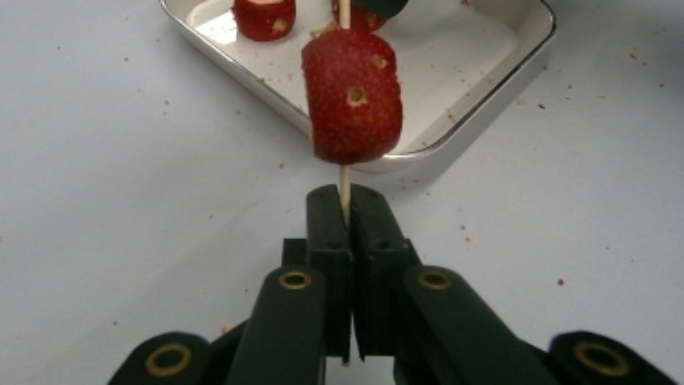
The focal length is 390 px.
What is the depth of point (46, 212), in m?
0.135
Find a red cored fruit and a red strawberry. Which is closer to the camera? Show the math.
Red cored fruit: pixel (266, 0), depth ≈ 17.3 cm
Red strawberry: pixel (347, 56), depth ≈ 7.9 cm
Depths: 7.9 < 17.3
Answer: red strawberry
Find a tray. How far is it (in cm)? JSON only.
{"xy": [470, 35], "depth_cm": 20.2}
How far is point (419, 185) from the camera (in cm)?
15.1
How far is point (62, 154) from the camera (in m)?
0.148
